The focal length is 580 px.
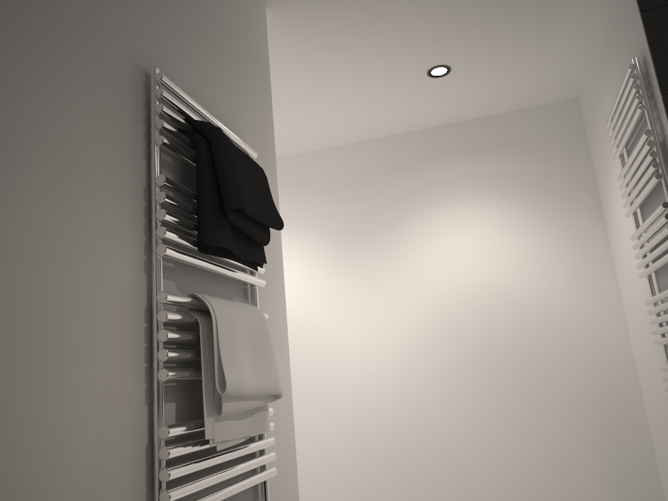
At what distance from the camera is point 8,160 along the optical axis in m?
0.81

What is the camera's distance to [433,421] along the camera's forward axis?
2.80 metres

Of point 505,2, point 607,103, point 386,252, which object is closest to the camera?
point 505,2

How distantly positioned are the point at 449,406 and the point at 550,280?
2.56 ft

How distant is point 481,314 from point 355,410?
0.80 m

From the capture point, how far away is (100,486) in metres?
0.88

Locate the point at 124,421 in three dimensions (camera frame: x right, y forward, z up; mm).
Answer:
(-346, 958, -314)

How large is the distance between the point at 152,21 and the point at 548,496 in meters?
2.52

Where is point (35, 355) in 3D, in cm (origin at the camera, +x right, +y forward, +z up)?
(-41, 80, -17)

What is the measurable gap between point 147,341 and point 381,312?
203 centimetres

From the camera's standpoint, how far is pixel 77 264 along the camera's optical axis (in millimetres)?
907

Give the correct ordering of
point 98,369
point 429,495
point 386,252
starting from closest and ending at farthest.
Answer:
point 98,369 → point 429,495 → point 386,252

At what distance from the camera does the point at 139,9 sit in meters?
1.21

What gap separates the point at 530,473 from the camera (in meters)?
2.63

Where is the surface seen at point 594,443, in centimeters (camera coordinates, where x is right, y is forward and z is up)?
(117, 259, -95)

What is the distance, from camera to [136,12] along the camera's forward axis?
3.91ft

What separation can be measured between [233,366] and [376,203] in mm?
2073

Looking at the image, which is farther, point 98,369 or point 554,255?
point 554,255

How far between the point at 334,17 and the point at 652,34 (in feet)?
3.42

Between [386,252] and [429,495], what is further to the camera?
[386,252]

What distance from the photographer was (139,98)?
1.15 meters

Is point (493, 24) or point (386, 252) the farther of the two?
point (386, 252)

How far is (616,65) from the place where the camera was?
2124mm
